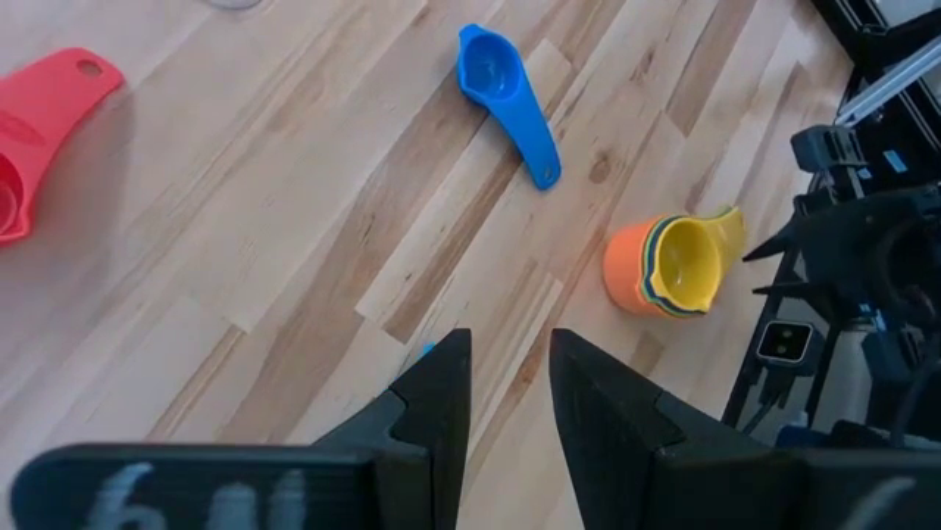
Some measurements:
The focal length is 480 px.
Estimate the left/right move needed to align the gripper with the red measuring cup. Left by 22.8cm
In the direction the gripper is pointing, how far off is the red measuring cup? About 16.1cm
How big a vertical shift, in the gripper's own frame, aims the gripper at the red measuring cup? Up by 5.7cm
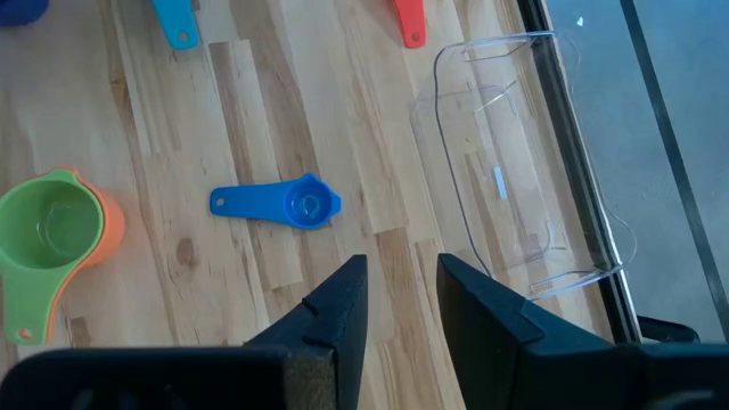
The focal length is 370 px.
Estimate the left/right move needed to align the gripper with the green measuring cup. Left by 31.2cm
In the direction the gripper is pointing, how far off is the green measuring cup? About 22.2cm
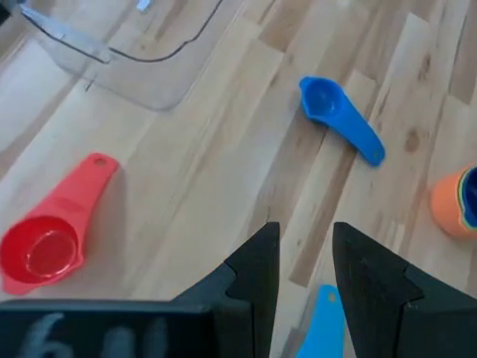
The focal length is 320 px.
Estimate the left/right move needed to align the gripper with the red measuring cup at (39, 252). Left by 22.6cm
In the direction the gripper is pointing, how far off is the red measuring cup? About 14.8cm
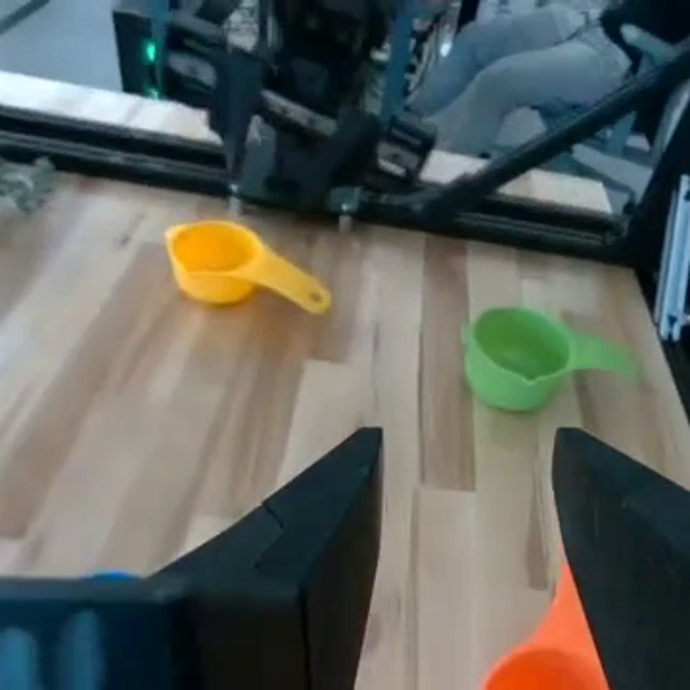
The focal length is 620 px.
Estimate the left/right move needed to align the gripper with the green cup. Right by 7.2cm
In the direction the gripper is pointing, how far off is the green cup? About 37.2cm
